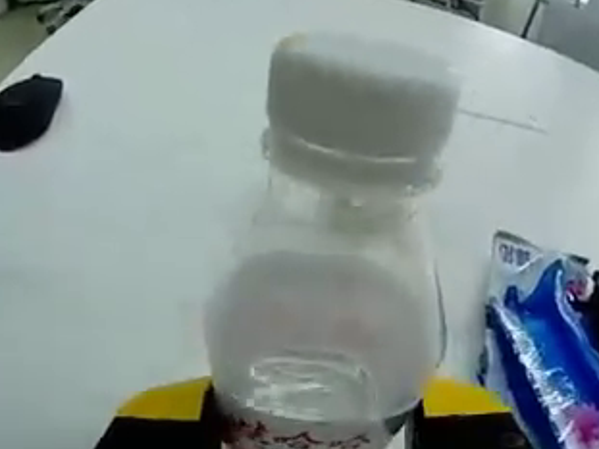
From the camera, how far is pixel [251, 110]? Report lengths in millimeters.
383 mm
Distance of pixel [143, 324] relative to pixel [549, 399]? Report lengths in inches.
9.4 in
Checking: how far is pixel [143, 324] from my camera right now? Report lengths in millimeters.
213 mm
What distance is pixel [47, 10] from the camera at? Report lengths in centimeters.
214.1 cm
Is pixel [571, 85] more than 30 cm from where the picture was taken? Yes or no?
yes
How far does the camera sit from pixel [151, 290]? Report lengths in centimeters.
22.9 cm
